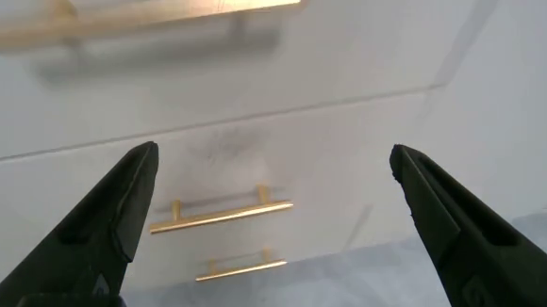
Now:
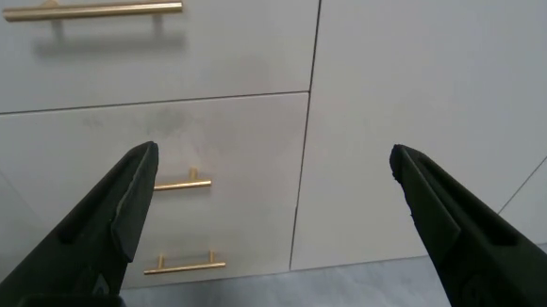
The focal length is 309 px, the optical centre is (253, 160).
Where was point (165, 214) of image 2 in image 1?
[228, 231]
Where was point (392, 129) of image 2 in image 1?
[508, 121]
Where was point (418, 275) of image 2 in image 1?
hidden
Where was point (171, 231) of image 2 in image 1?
[231, 243]
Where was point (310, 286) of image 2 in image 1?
[360, 261]
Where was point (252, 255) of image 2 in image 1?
[310, 248]
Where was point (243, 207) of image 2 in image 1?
[314, 213]
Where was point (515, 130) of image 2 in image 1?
out of view
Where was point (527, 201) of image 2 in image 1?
out of view
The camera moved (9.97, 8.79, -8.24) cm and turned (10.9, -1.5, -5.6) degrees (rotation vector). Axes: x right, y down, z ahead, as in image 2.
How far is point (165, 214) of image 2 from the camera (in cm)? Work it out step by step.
Match in image 1: (228, 231)
Lens distortion: small
Corrected for the turn = (228, 231) rotated by (-10.9, 1.5, 5.6) degrees = (225, 294)
Parallax in y = 294 - 214 = 80 px
Pixels from centre = 294 - 160 = 134 px
Depth = (focal length * move down - pixels from centre * move ahead) / parallax = (309 * 8.79 - 134 * (-8.24)) / 80 = (2716.11 - (-1104.16)) / 80 = 3820.27 / 80 = 47.8 cm
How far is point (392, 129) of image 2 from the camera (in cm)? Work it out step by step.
Match in image 1: (508, 121)
Lens distortion: small
Corrected for the turn = (508, 121) rotated by (-10.9, 1.5, 5.6) degrees = (522, 206)
Parallax in x = 522 - 392 = 130 px
Pixels from centre = 522 - 253 = 269 px
Depth = (focal length * move right - pixels from centre * move ahead) / parallax = (309 * 9.97 - 269 * (-8.24)) / 130 = (3080.73 - (-2216.56)) / 130 = 5297.29 / 130 = 40.7 cm
